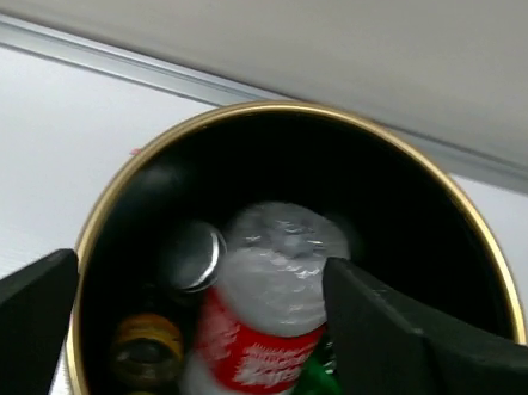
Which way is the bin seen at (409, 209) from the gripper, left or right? right
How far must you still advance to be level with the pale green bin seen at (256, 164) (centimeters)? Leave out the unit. Pale green bin not visible
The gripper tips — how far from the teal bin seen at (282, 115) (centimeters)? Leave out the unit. Can't see any teal bin
